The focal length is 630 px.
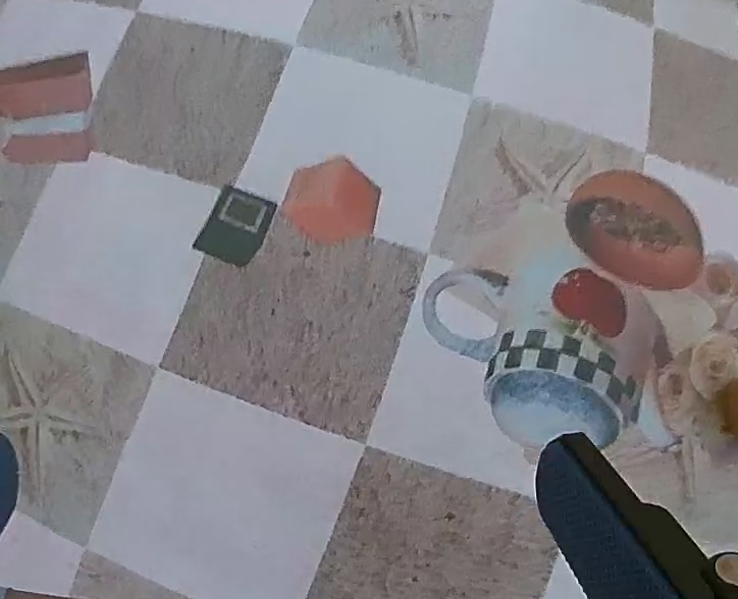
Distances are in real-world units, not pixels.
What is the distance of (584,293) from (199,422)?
123 mm

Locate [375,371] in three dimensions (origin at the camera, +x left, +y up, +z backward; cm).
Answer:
(-0.2, -2.1, -18.2)

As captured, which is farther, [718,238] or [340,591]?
[718,238]

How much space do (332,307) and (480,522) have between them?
0.077 m

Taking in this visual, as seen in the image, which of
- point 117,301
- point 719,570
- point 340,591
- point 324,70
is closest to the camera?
point 719,570

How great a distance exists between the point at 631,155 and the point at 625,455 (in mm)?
100

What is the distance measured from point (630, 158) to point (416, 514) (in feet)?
0.448

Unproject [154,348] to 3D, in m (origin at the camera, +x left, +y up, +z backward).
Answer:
(0.064, -0.016, -0.181)

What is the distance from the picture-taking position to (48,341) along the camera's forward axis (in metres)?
0.180

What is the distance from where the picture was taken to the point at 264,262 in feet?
0.621

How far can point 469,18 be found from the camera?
0.214 meters

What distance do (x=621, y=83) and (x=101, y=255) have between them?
0.193m

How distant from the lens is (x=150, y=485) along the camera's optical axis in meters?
0.169

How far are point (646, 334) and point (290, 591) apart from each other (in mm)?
132

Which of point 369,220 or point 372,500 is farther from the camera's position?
point 369,220

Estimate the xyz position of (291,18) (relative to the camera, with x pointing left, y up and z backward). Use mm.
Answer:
(26, 103, -212)

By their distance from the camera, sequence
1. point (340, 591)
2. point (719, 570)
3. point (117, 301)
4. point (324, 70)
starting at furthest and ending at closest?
point (324, 70) > point (117, 301) > point (340, 591) > point (719, 570)

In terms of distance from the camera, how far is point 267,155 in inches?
7.81

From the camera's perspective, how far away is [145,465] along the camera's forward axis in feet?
0.561

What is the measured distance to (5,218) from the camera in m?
0.190

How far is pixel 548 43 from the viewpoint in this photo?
213mm

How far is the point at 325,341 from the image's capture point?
18.3cm

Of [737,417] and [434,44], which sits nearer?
[737,417]
